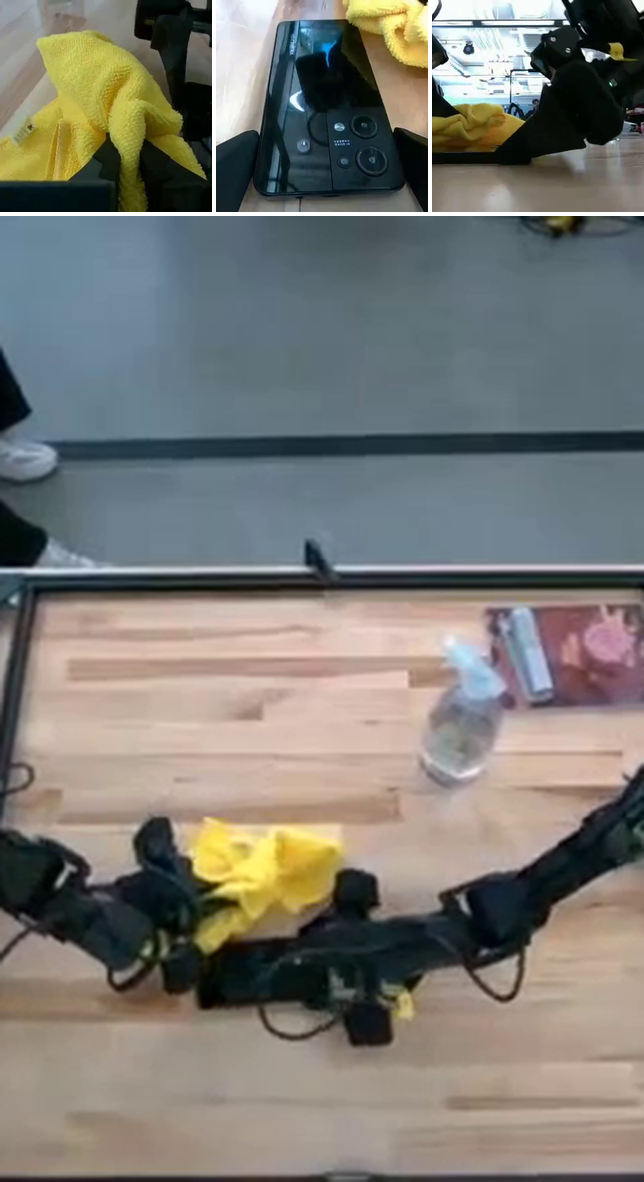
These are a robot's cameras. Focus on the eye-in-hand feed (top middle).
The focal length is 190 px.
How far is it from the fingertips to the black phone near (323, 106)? 2.0 cm, roughly.
